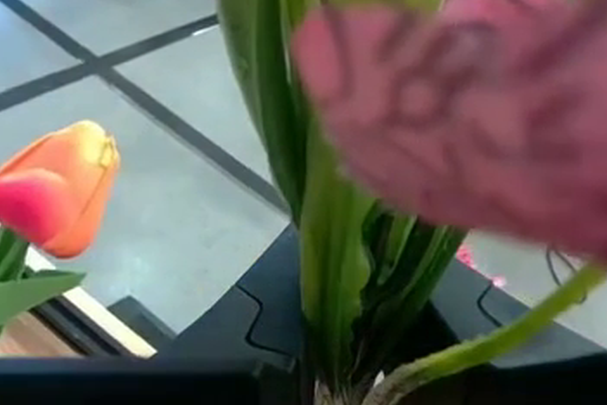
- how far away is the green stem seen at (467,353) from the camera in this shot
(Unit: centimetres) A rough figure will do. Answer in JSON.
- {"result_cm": 6}
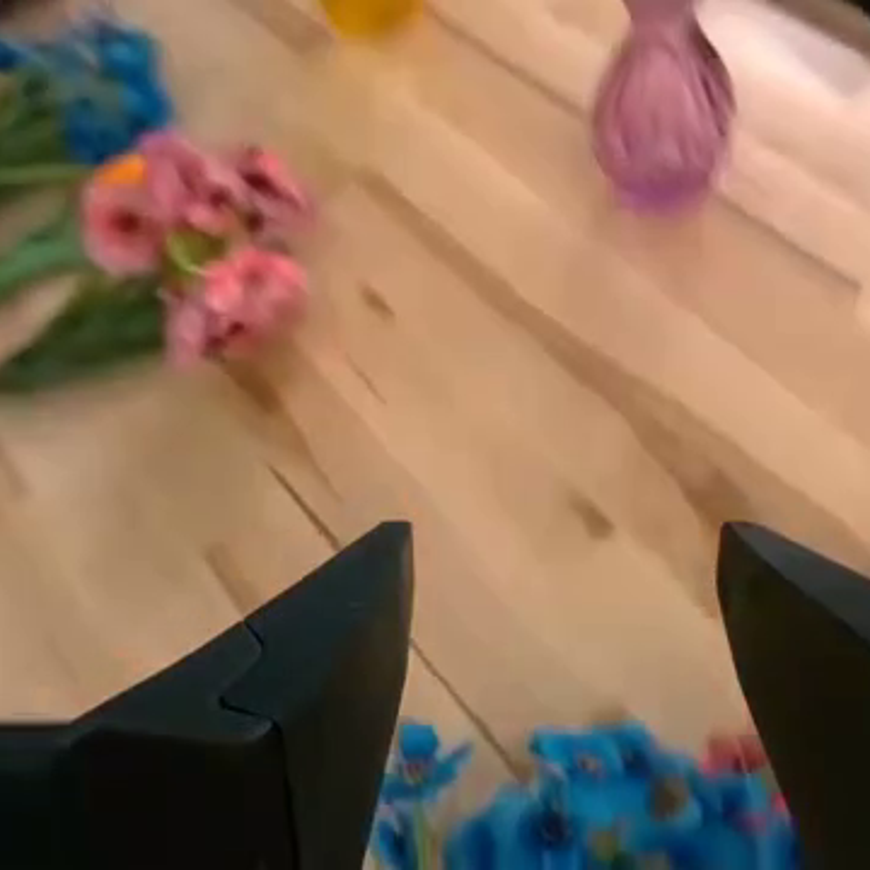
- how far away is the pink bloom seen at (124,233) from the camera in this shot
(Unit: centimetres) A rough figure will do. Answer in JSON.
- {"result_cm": 31}
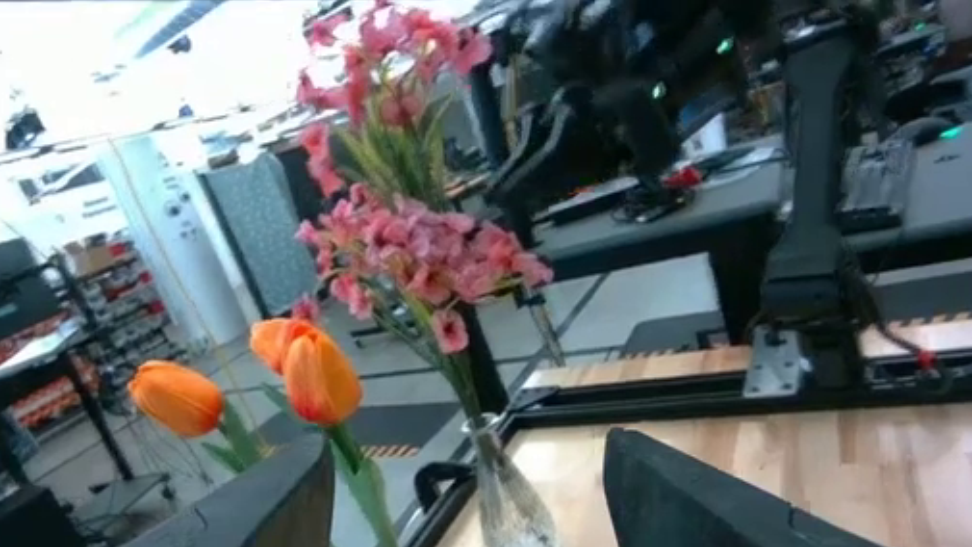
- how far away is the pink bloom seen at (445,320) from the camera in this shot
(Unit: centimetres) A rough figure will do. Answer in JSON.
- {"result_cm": 43}
